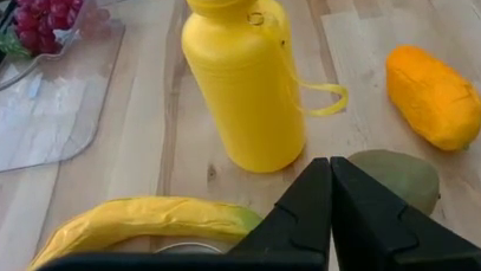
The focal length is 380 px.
**Toward the green fruit at (398, 178): must the banana shift left or right in the frame?
a. left
b. right**
b

**Centring the orange fruit at (433, 99) horizontally in the frame: does it need to travel right or left?
a. right
b. left**
b

**Direction check: does moving the banana to the yellow bottle mean going left or right in the image?
a. left
b. right**
b

**Assuming the yellow bottle stays put, should the green fruit at (398, 178) be carried down or up in the picture to reach it?
a. down
b. up**
b

**Vertical direction only, in the image: which way is the banana from the green fruit at (398, 178), up or down?
a. up
b. down**
b

